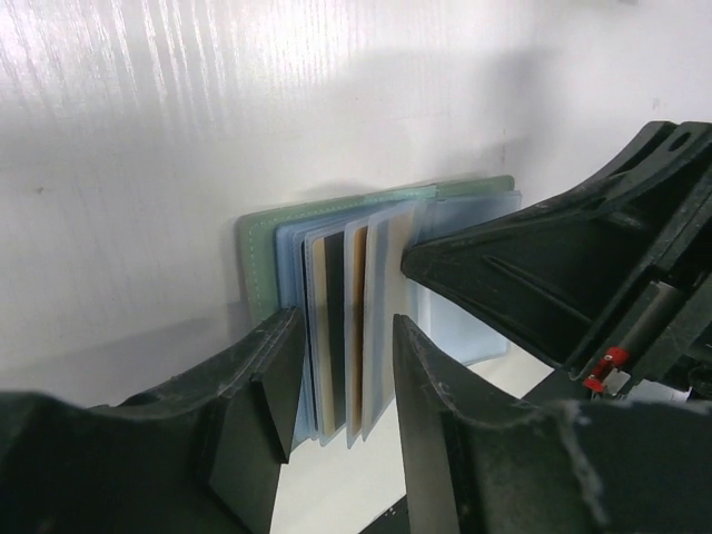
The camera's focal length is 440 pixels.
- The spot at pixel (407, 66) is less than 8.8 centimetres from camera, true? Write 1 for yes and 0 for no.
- 0
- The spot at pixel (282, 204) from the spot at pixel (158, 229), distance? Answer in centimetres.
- 4.5 centimetres
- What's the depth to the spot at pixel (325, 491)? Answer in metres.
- 0.222 metres
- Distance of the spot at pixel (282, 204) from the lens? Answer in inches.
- 6.4 inches
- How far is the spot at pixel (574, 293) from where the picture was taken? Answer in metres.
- 0.175 metres
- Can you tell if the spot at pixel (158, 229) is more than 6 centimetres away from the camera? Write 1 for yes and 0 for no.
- 1
